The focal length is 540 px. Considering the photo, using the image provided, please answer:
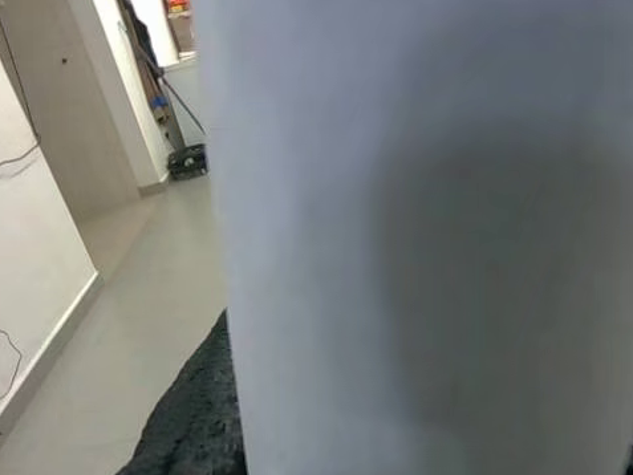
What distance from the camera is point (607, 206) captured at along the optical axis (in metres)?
0.05

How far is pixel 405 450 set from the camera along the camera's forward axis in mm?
60

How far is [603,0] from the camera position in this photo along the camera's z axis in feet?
0.14

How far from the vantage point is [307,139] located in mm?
52

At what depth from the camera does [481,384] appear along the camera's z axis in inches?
2.16

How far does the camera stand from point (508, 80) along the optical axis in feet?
0.15

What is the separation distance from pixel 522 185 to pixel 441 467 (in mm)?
33

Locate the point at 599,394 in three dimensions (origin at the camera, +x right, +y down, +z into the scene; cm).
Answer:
(3.1, 1.7, 5.7)

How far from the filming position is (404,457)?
6.0 cm

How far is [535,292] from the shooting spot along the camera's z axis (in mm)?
51

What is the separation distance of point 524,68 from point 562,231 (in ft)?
0.05

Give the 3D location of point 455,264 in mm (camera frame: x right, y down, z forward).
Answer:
(13, 3, 51)

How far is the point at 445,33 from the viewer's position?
1.79 inches

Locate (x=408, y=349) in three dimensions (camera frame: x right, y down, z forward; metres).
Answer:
(0.009, 0.012, 0.055)

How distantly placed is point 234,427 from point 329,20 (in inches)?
1.77

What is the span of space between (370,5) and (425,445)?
4.5cm
